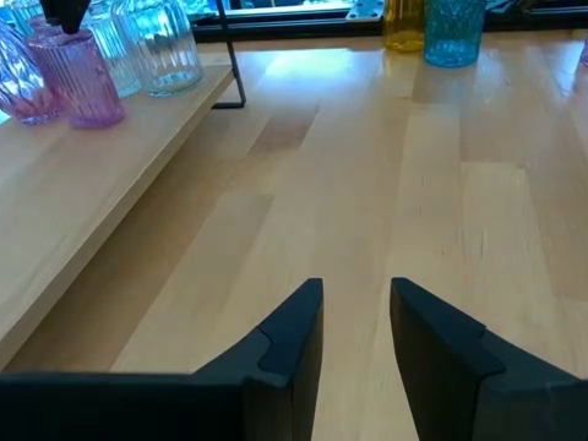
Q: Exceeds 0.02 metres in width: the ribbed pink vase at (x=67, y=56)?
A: yes
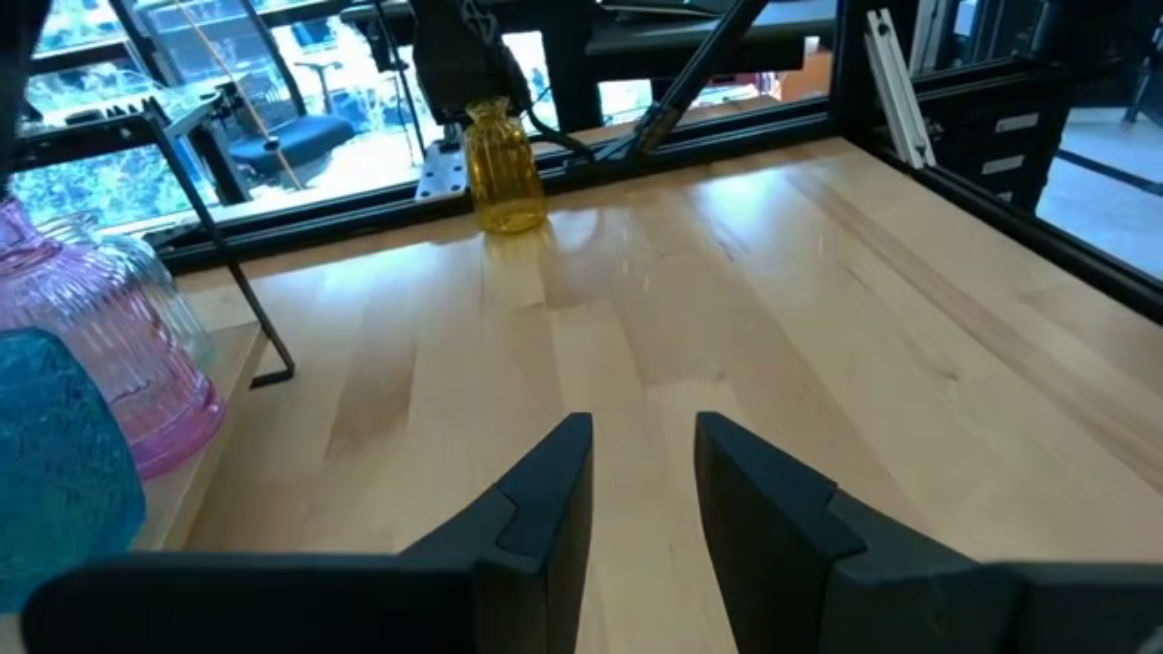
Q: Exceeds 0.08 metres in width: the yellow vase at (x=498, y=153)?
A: no
